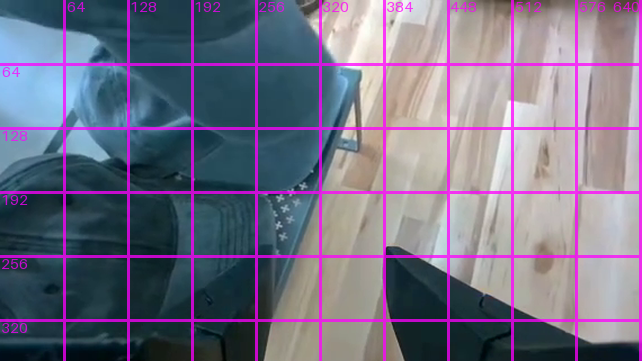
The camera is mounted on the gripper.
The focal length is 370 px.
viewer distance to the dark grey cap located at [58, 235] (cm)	24.8
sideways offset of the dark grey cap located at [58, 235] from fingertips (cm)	left: 17.5
